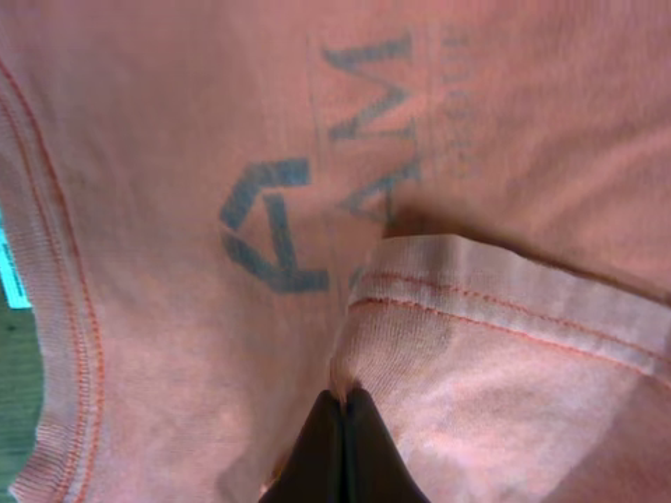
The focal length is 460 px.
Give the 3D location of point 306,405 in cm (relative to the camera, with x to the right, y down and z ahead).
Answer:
(-0.9, 4.7, 13.9)

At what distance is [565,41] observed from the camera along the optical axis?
0.106 m

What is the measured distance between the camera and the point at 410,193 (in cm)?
12.0

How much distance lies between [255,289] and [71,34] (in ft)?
0.280

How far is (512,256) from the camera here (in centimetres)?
11.8

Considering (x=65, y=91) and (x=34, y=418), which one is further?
(x=34, y=418)

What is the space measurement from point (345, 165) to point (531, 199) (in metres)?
0.049

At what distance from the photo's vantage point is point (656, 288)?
0.381 ft

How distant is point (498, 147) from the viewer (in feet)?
0.374

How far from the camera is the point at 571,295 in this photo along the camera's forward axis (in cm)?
11.8

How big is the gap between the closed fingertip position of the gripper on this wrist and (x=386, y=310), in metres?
0.030

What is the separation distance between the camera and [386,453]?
66 mm

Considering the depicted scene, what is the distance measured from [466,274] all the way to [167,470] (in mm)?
118

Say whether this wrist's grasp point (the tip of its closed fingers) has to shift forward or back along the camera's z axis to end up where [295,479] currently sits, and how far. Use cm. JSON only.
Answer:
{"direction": "back", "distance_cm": 3.5}

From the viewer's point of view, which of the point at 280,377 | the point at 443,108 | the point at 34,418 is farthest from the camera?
the point at 34,418

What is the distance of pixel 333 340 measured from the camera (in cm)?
13.2

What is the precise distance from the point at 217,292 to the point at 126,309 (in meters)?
0.031

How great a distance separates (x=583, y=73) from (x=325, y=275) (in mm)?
83

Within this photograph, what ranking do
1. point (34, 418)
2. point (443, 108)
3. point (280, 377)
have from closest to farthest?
point (443, 108) < point (280, 377) < point (34, 418)

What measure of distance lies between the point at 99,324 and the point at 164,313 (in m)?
0.022

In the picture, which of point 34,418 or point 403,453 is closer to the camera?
point 403,453

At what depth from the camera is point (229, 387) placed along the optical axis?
141 mm

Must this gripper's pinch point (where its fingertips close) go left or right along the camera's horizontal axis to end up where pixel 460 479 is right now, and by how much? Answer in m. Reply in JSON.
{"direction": "right", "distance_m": 0.035}

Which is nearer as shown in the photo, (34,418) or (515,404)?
(515,404)

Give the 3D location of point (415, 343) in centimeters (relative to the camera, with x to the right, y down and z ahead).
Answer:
(2.1, 2.3, 11.5)

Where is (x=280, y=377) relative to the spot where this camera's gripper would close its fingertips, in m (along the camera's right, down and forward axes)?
(-0.019, 0.004, 0.043)

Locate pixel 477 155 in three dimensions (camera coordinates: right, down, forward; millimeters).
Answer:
(36, -25, 115)
